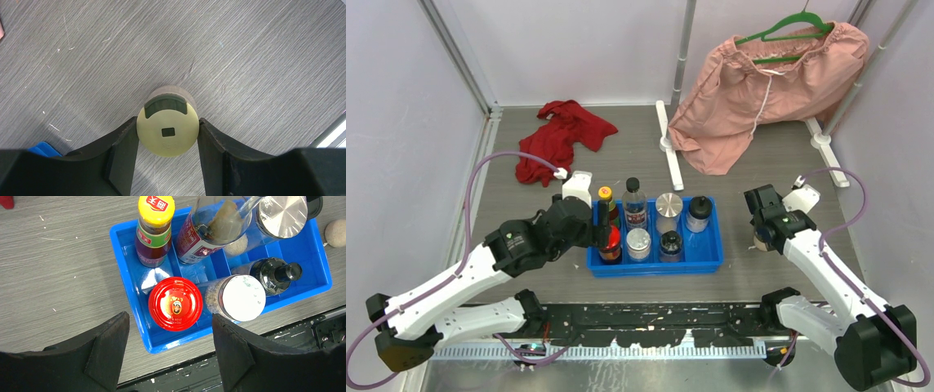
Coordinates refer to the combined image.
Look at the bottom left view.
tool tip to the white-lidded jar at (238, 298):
10.0 cm
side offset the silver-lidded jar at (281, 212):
right 13.5 cm
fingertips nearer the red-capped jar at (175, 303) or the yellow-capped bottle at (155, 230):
the red-capped jar
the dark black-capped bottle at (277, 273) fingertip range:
18.2 cm
